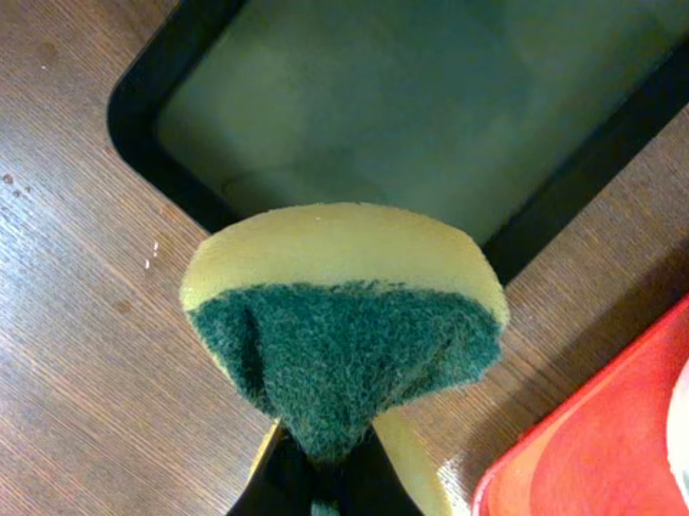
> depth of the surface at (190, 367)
26.1 cm
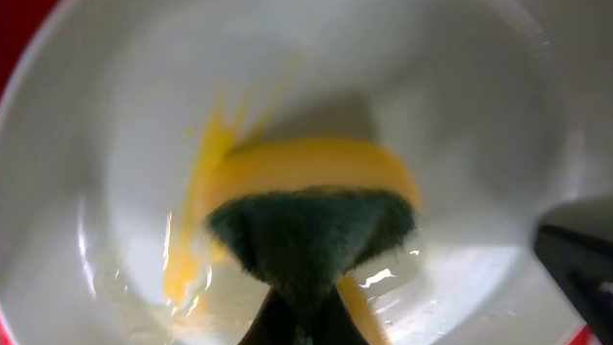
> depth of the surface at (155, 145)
8.9 cm
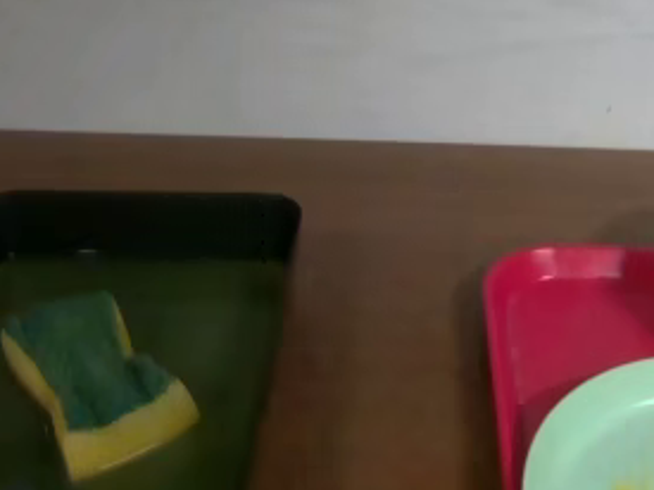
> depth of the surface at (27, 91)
63.5 cm
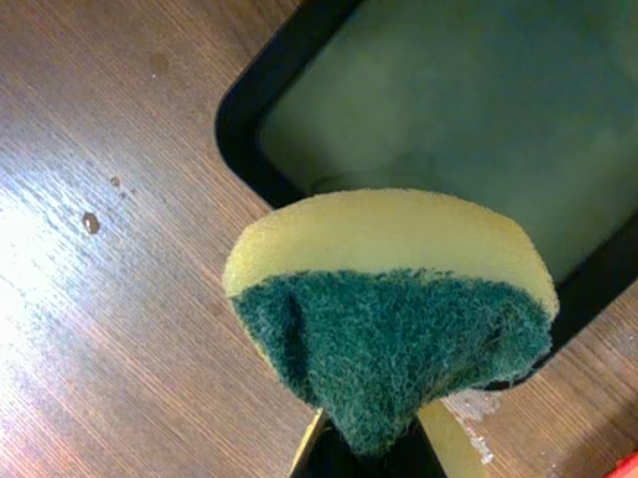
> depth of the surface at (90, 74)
27.0 cm
